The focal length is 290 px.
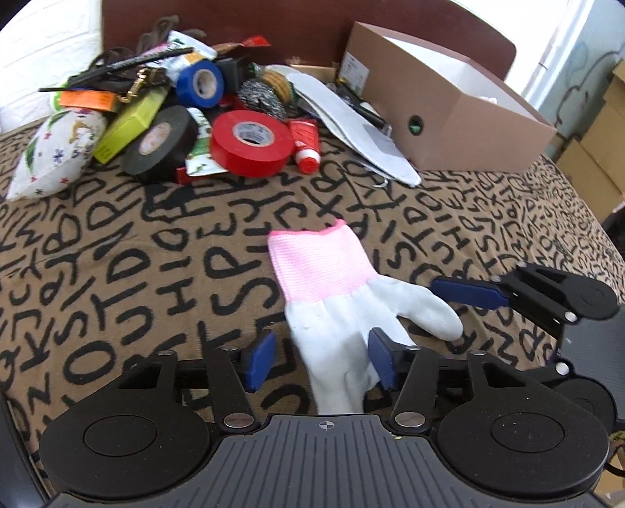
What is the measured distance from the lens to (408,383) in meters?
0.076

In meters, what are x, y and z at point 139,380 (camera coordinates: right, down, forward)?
(-0.060, 0.037, 0.076)

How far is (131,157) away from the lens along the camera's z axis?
21.0cm

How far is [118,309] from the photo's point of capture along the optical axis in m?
0.153

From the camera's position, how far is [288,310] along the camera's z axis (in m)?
0.179

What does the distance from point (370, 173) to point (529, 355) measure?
244mm

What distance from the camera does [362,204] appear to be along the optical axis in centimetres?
26.1

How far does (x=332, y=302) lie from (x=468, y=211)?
22.6cm

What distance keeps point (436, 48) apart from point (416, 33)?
54 millimetres

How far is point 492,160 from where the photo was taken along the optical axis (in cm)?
37.2

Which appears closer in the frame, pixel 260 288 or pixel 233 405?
pixel 233 405

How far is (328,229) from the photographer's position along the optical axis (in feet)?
0.727

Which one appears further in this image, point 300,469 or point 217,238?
point 217,238

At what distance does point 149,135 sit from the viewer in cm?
21.4

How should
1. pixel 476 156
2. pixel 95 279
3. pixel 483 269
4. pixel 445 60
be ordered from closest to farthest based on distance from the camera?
pixel 95 279
pixel 483 269
pixel 476 156
pixel 445 60

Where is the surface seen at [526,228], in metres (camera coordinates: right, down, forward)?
(0.282, -0.052, 0.334)

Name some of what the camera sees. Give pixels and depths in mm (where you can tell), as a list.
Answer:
- pink cuff (322, 265): 199 mm
- open cardboard box (449, 117): 267 mm
- white insole (363, 133): 320 mm
- red tube (304, 142): 278 mm
- floral pouch (58, 152)

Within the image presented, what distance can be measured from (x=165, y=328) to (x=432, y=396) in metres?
0.153
